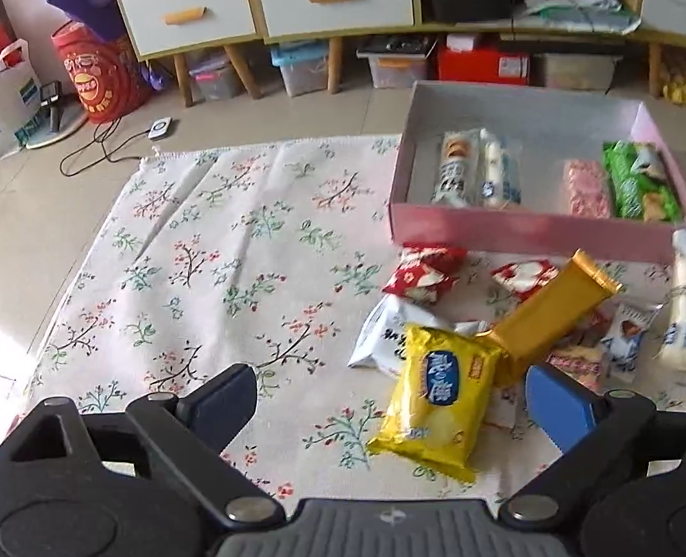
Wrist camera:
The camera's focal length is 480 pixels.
deeper object, the spot at (393, 369) vs the floral cloth at (215, 272): the floral cloth at (215, 272)
the spot at (373, 4)/the spot at (665, 486) closer to camera: the spot at (665, 486)
the spot at (591, 199) / the floral cloth at (215, 272) distance: 31.7 cm
larger camera distance the spot at (6, 68) or the spot at (133, 535): the spot at (6, 68)
sensor-to-spot at (267, 47) distance: 116.7 cm
range to the spot at (591, 199): 34.7 cm
3D distance between the spot at (665, 486) and the spot at (393, 369): 24.2 cm
